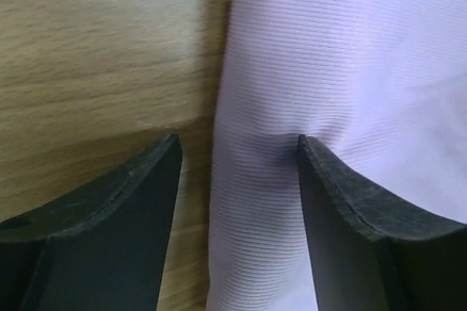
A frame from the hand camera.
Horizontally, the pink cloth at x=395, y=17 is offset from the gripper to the right.
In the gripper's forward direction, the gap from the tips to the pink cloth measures 49mm.
